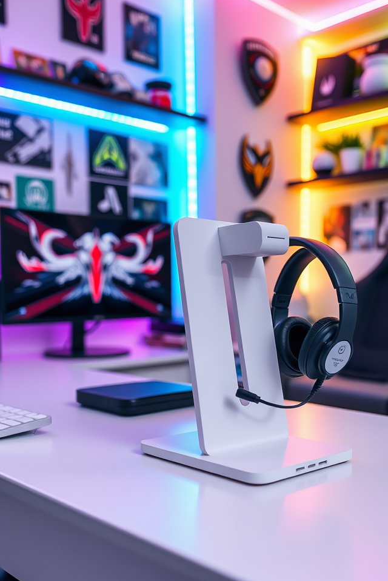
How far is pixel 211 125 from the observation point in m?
3.11

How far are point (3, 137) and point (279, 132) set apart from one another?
1.58 m

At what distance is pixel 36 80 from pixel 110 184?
63 centimetres

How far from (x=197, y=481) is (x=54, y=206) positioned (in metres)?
2.20

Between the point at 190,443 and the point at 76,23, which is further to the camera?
the point at 76,23

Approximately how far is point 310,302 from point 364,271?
0.38 m

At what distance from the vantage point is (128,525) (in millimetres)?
554

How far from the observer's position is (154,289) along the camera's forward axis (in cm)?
260

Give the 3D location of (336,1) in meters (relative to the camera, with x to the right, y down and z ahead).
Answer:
(0.77, -1.55, 3.39)

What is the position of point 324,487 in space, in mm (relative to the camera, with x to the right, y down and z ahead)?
(149, 226, 674)

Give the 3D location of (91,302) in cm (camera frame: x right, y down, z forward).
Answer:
(-40, 5, 242)

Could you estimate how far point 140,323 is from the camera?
9.86ft

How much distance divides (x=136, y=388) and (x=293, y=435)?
0.39 metres

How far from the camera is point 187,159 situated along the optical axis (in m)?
3.21

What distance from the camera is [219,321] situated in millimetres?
800

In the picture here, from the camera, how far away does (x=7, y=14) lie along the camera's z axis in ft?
8.48

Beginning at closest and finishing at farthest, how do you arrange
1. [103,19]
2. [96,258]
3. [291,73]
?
[96,258]
[103,19]
[291,73]

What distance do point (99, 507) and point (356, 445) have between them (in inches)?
17.1

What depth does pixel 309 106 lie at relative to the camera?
3.68 metres

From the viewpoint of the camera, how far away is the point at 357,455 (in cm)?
82

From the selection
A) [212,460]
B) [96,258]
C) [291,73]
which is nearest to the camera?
[212,460]

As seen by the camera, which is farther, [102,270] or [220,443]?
[102,270]

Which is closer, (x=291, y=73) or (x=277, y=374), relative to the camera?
(x=277, y=374)
